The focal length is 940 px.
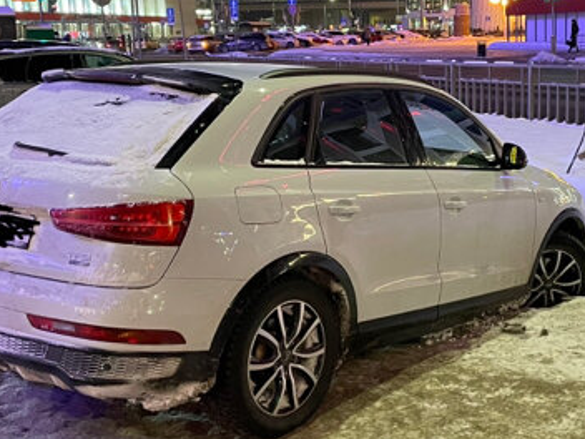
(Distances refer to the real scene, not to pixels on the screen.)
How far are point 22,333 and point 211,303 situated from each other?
31.7 inches

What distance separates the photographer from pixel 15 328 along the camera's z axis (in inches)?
165

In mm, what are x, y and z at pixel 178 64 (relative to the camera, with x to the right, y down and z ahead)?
(-622, -863, 5343)

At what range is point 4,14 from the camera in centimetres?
4265

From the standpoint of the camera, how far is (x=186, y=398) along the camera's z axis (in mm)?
4157

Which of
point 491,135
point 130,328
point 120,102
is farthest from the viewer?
point 491,135

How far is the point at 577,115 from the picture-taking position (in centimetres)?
1671

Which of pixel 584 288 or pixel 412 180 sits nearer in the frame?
pixel 412 180

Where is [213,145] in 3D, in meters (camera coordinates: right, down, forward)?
(-0.34, -0.33, 4.27)

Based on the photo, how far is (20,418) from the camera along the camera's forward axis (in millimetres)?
4923

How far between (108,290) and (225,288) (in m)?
0.48

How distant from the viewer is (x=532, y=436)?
433cm

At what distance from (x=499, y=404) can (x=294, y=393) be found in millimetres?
1056

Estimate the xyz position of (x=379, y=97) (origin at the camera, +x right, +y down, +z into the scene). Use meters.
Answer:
(0.48, -0.67, 5.19)

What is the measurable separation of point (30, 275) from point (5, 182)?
45 cm

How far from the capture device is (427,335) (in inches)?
210

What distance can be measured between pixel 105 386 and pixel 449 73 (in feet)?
54.7

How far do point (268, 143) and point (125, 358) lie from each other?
1183mm

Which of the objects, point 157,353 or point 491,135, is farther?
point 491,135

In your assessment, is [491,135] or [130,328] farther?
[491,135]

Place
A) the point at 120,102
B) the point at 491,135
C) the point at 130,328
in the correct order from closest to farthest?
the point at 130,328 < the point at 120,102 < the point at 491,135

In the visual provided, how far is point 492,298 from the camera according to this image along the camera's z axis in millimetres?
5524

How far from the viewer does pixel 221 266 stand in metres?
4.08
